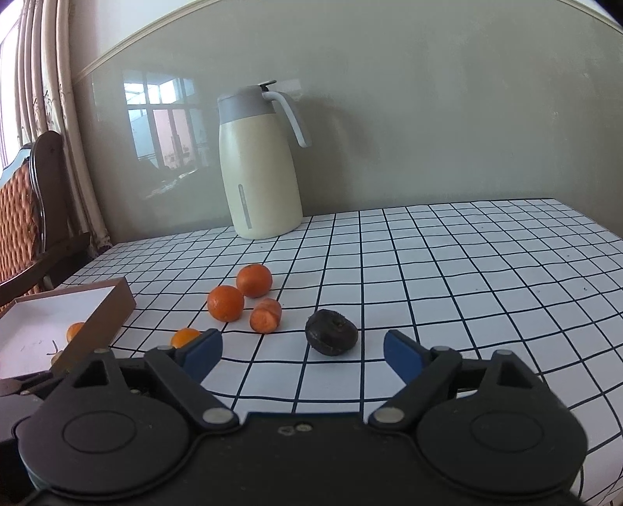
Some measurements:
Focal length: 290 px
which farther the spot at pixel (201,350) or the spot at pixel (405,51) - the spot at pixel (405,51)
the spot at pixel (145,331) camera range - 31 centimetres
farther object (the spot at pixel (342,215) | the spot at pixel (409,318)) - the spot at pixel (342,215)
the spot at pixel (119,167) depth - 65 centimetres
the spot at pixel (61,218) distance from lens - 61 centimetres
